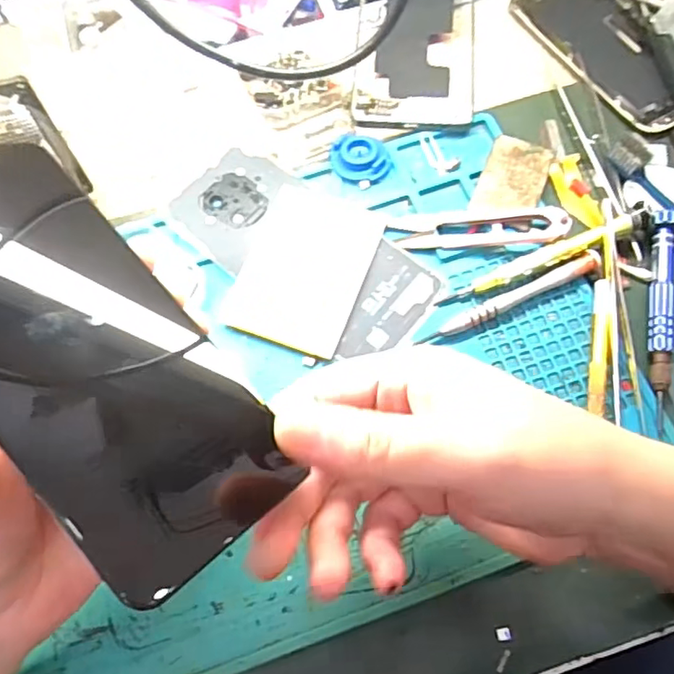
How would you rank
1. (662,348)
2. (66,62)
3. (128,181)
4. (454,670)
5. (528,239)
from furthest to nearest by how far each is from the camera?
(66,62)
(128,181)
(528,239)
(662,348)
(454,670)

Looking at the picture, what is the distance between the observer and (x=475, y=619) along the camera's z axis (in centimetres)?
25.1

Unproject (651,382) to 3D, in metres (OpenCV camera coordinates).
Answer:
(0.160, 0.024, 0.286)

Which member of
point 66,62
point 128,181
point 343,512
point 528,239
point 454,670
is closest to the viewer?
point 343,512

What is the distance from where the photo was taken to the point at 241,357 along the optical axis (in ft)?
1.013

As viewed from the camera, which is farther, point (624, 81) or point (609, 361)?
point (624, 81)

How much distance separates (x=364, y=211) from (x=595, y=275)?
0.134 metres

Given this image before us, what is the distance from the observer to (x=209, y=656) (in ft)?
0.822

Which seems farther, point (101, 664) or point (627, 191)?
point (627, 191)

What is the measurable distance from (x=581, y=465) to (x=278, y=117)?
0.293 meters

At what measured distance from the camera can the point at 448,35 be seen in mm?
391

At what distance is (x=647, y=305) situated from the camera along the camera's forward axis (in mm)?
303

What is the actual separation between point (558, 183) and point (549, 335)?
0.329ft

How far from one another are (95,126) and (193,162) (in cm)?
7.2

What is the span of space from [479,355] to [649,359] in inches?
3.41

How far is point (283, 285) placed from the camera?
0.325 m

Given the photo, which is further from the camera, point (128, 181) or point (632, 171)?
point (128, 181)

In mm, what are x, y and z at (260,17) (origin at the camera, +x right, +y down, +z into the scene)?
(-51, -215, 399)

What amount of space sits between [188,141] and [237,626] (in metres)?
0.293

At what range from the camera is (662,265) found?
0.306 metres

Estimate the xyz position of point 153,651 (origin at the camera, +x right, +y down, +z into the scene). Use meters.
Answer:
(-0.082, 0.142, 0.254)

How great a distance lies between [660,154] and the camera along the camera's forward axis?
1.132ft

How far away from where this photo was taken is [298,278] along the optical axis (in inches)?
12.82
